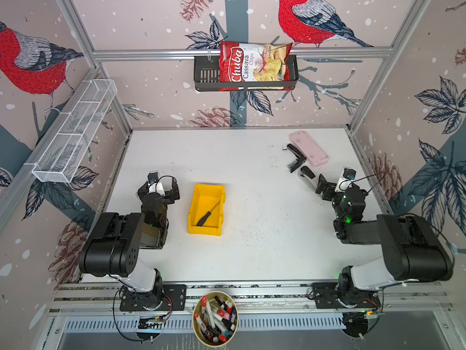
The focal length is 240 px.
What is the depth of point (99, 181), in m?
1.023
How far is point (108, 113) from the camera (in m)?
1.109
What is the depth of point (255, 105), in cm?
118.2
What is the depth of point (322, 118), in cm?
124.5
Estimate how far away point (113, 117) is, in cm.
116.3
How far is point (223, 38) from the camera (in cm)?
93.8
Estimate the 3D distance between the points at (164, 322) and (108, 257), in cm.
41.2
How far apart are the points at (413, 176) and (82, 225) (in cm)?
125.6
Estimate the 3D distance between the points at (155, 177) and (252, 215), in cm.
40.0
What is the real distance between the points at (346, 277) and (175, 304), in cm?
52.1
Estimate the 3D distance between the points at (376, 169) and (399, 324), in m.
0.602
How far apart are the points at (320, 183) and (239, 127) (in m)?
0.559
